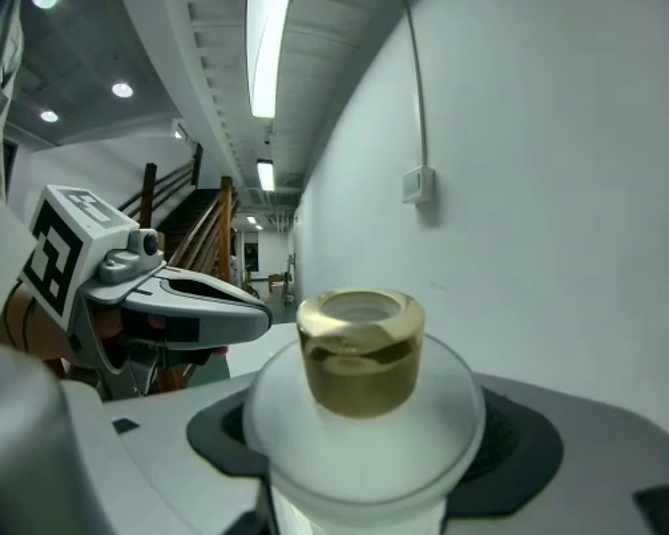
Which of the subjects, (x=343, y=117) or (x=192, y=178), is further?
(x=192, y=178)

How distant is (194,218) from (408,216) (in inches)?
171.81

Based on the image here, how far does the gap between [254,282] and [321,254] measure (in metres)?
3.889

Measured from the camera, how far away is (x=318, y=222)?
2035 mm

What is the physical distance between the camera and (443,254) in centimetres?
44.4

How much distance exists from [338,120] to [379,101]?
768 millimetres

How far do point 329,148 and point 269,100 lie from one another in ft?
2.036

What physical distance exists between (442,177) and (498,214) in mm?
191

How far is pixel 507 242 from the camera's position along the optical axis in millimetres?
280

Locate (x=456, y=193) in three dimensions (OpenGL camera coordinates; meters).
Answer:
(0.274, 0.172, -0.393)

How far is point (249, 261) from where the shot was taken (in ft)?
16.802

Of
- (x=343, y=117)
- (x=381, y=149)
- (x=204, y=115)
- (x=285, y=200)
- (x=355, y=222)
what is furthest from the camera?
(x=285, y=200)

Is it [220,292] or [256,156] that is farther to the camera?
[256,156]

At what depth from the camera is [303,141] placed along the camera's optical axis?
2416mm

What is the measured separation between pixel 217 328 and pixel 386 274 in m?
0.657

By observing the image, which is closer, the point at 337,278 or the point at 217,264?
the point at 337,278

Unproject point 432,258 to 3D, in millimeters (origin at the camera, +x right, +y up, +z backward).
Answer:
(252, 23, -480)

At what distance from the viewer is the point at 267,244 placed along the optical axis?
5100mm

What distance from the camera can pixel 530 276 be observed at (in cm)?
23.8

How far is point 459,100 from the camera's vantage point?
346 millimetres

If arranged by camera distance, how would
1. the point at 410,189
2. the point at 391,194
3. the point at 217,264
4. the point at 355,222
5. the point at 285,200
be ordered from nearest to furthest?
the point at 410,189
the point at 391,194
the point at 355,222
the point at 217,264
the point at 285,200

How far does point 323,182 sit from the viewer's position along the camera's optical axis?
1.809m

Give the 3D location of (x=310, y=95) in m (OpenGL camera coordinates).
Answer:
(-0.268, 1.582, -1.554)
